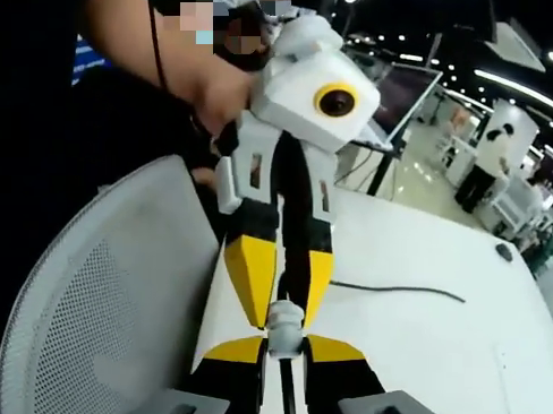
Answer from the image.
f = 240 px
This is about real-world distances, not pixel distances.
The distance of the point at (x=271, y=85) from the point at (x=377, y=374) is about 35 cm.
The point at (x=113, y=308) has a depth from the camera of 19 cm.
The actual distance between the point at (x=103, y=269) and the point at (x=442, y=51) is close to 600 cm.
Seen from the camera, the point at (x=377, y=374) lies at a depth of 25 cm.
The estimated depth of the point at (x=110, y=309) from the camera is 18 cm.
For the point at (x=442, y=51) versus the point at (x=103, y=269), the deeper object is the point at (x=442, y=51).
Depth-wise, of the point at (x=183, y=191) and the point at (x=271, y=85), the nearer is the point at (x=271, y=85).
